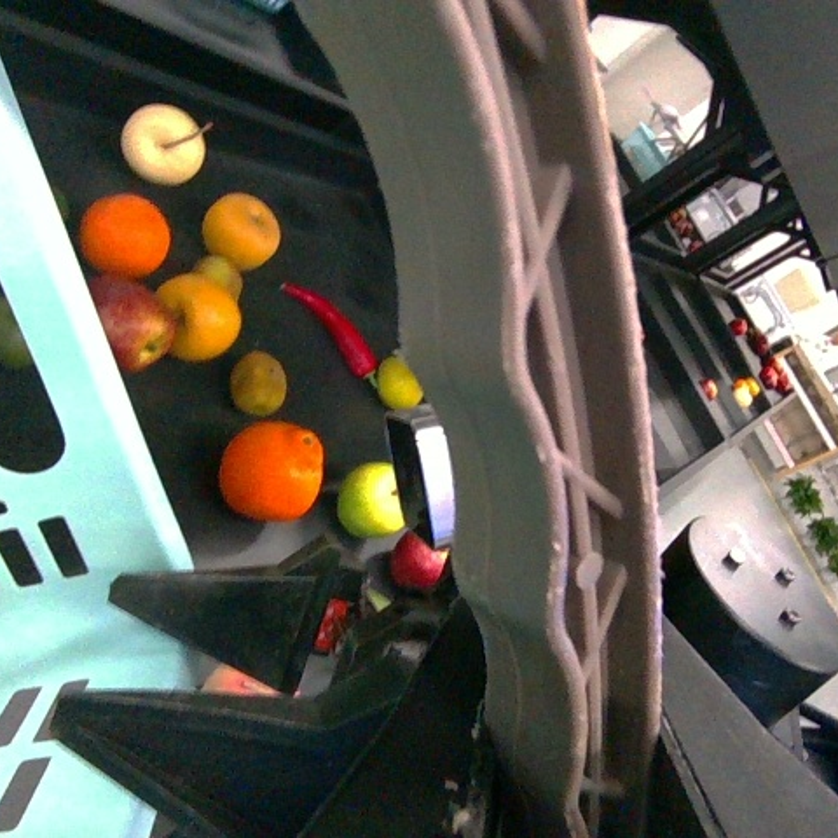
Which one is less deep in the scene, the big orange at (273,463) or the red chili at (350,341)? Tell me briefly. The big orange is in front.
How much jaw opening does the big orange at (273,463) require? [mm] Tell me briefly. It's about 91 millimeters across.
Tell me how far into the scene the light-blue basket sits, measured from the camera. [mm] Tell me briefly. Depth: 212 millimeters.
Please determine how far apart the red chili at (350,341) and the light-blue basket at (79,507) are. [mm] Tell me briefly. Roughly 671 millimeters in a straight line.
